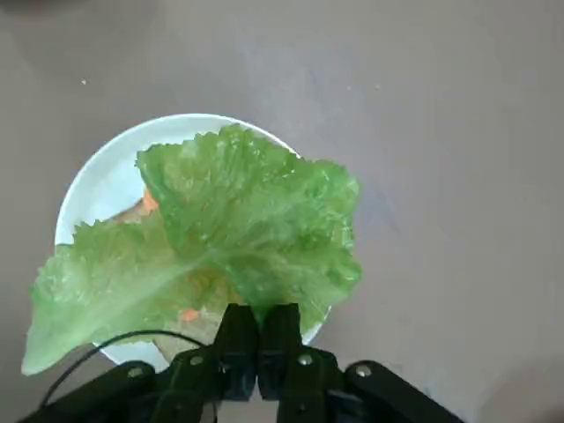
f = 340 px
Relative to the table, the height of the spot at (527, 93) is 0.0 cm.
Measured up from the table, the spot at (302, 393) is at 16.0 cm.
